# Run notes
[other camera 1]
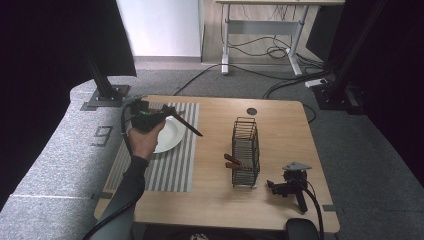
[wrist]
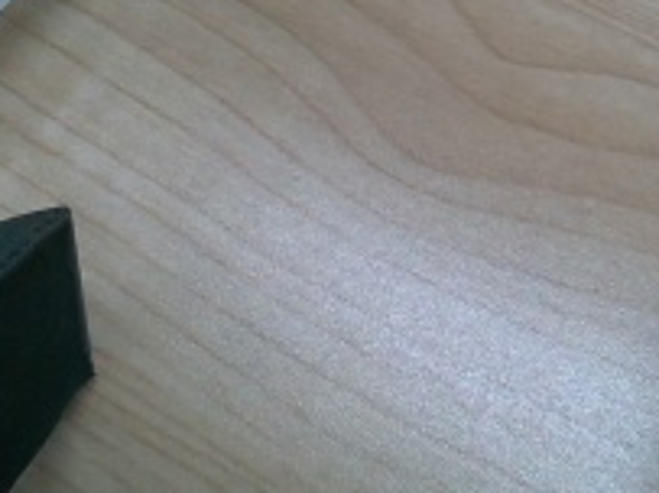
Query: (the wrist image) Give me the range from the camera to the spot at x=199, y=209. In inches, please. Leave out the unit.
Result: 5.3
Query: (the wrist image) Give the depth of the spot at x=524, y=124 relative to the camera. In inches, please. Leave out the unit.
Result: 5.3
